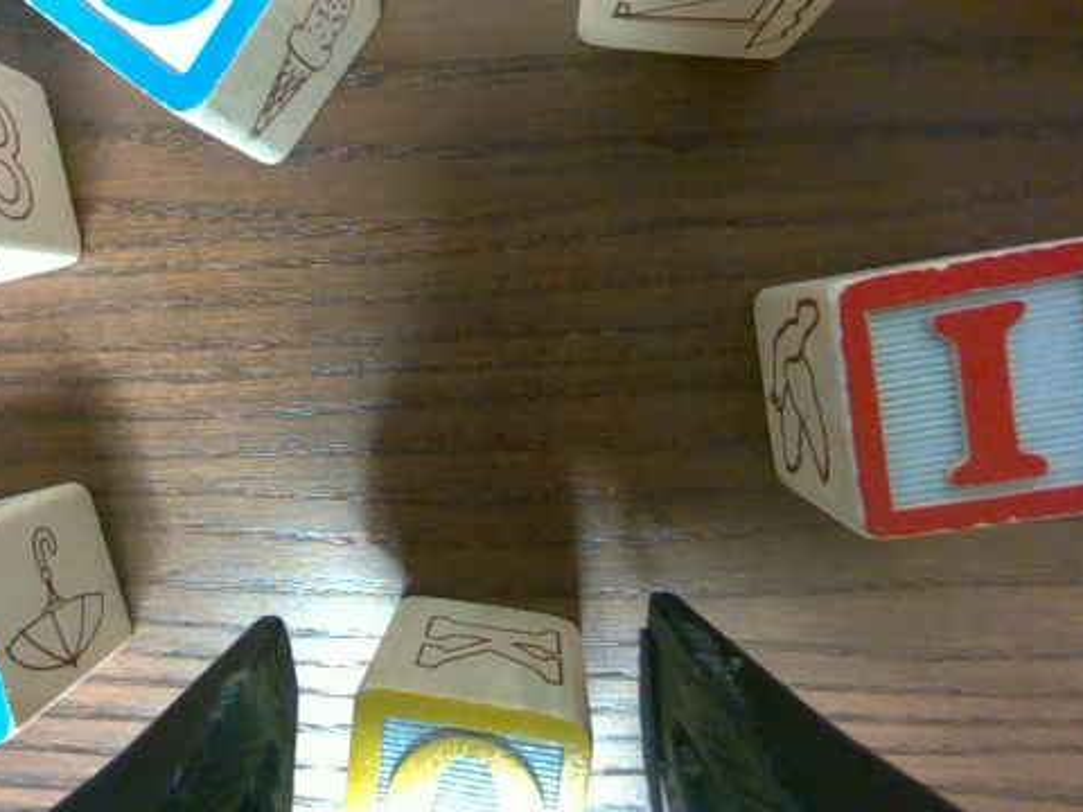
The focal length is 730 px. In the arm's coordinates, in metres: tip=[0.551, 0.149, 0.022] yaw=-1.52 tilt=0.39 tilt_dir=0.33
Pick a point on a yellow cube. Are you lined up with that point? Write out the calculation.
Yellow cube: at (472, 711)
Spot straight below the gripper: (447, 671)
Error right in the picture ≈ 0.004 m
Error up in the picture ≈ -0.003 m
Picture right, in the arm's axes = (cos(yaw), sin(yaw)) = (cos(-1.52), sin(-1.52)) = (0.051, -0.999)
Picture up, in the arm's axes = (-sin(yaw), cos(yaw)) = (0.999, 0.051)
Move = error right × picture right + error up × picture up = 0.004 × (0.051, -0.999) + (-0.003) × (0.999, 0.051) = (-0.003, -0.004) m
Goal = tip + move = (0.551, 0.149) + (-0.003, -0.004) = (0.548, 0.145) m
Length of the move = √((-0.003)² + (-0.004)²) = 0.005 m
Lined up (within 0.02 m)? 0.005 < 0.02, so yes
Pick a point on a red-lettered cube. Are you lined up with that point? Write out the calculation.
Red-lettered cube: at (955, 364)
Spot straight below the gripper: (447, 671)
Error right in the picture ≈ 0.056 m
Error up in the picture ≈ 0.039 m
Picture right, in the arm's axes = (cos(yaw), sin(yaw)) = (cos(-1.52), sin(-1.52)) = (0.051, -0.999)
Picture up, in the arm's axes = (-sin(yaw), cos(yaw)) = (0.999, 0.051)
Move = error right × picture right + error up × picture up = 0.056 × (0.051, -0.999) + 0.039 × (0.999, 0.051) = (0.042, -0.054) m
Goal = tip + move = (0.551, 0.149) + (0.042, -0.054) = (0.593, 0.095) m
Length of the move = √(0.042² + (-0.054)²) = 0.068 m
Lined up (within 0.02 m)? 0.068 ≥ 0.02, so no
